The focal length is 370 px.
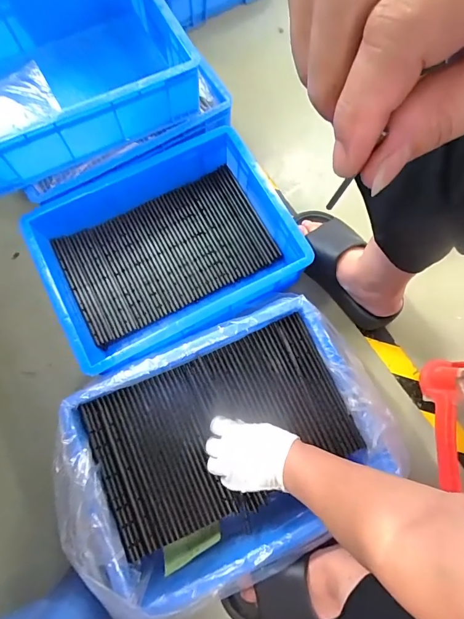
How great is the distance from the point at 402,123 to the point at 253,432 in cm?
44.3

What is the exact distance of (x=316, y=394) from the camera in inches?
22.72

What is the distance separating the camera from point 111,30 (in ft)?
2.469

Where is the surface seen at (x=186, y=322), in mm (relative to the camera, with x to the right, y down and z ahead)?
(-71, 21, 585)

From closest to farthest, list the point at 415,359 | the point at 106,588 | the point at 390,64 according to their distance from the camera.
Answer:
the point at 390,64 → the point at 106,588 → the point at 415,359

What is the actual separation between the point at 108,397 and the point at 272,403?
0.826ft

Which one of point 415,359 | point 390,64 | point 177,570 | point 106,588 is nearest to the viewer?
point 390,64

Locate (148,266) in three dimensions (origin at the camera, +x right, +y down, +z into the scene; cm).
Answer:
(-15.8, -8.2, 70.2)

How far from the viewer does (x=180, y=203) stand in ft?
2.432

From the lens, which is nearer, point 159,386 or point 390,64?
point 390,64

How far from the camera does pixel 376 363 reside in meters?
0.675

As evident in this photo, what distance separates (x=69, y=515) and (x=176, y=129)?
0.656 metres

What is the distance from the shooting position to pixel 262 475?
1.530 ft

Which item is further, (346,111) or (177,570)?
(177,570)

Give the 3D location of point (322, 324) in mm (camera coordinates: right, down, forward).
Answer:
(141, 23, 580)

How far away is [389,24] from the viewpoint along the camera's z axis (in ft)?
0.334

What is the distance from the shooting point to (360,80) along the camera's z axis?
114 millimetres

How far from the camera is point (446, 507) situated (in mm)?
260

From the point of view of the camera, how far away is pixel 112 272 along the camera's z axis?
696 millimetres

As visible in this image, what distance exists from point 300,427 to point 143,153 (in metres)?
0.564

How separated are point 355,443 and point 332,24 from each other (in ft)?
1.778

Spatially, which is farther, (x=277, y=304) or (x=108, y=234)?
(x=108, y=234)

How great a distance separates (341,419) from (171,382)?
0.867 feet
